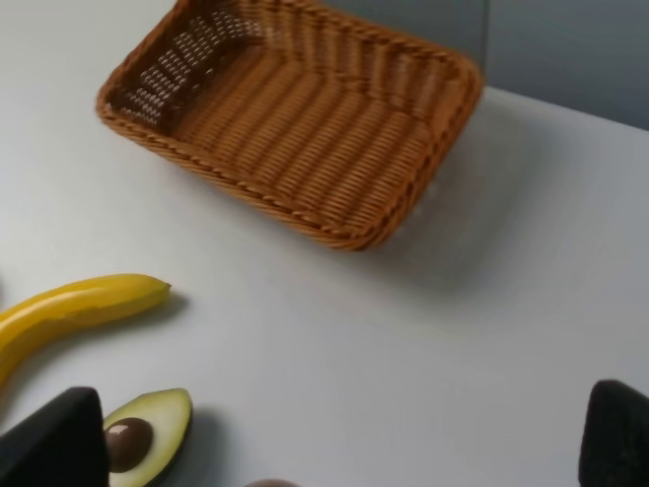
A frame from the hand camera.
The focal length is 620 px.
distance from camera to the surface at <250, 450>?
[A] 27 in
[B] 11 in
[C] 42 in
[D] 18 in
[D]
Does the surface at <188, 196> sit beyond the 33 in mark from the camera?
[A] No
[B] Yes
[A]
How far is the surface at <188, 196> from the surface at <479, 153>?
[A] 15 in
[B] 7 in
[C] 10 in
[C]
